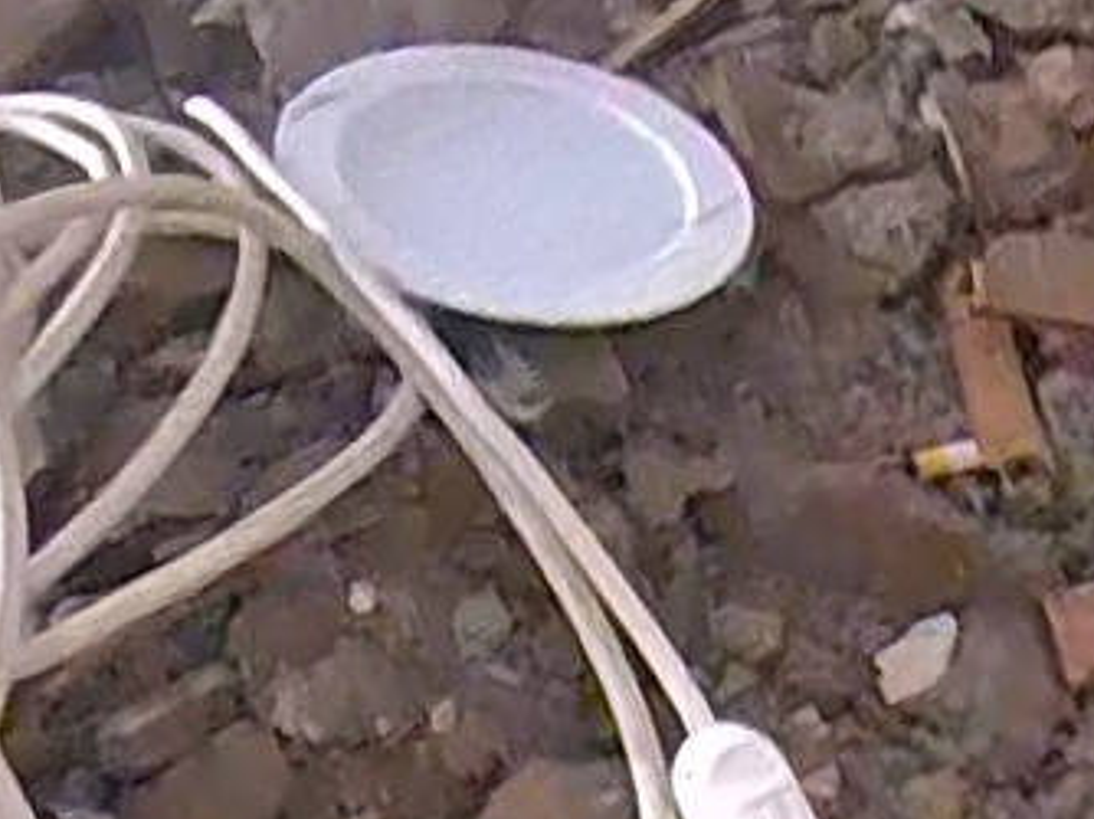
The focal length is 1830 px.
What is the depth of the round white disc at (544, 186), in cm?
70.3
